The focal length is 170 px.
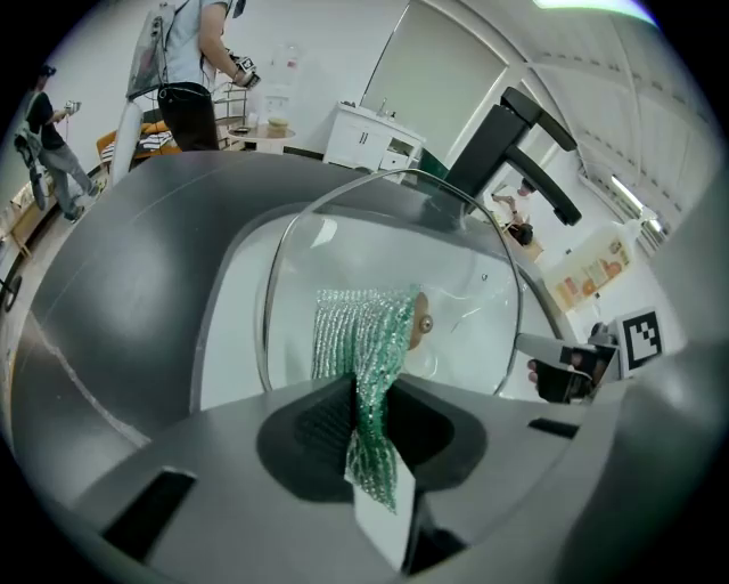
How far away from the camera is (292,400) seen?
0.062 meters

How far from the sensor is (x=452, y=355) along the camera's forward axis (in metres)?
0.273

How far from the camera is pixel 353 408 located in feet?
0.299

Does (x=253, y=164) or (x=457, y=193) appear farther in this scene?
(x=457, y=193)

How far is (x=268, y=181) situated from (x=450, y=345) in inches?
13.51

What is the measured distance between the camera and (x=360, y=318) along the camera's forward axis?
9.6 centimetres

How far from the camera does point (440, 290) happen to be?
24.6cm

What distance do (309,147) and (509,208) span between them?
2595 mm

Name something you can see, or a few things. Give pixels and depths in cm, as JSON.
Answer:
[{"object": "green scrubber", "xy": [362, 332], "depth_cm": 9.5}, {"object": "knob", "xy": [422, 324], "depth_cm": 17.1}]

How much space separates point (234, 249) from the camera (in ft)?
0.298

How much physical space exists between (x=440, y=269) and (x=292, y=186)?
7.83 inches

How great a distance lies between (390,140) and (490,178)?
202.9 centimetres

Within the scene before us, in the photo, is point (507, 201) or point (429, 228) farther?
point (507, 201)

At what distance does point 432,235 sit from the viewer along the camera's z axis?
0.180m

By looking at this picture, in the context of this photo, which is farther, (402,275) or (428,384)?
(402,275)

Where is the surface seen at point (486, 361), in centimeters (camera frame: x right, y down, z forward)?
(23.9, 14.0, 28.2)

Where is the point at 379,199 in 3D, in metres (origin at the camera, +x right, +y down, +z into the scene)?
(0.015, -0.093, 0.164)

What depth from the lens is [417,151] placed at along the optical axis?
5.881 ft
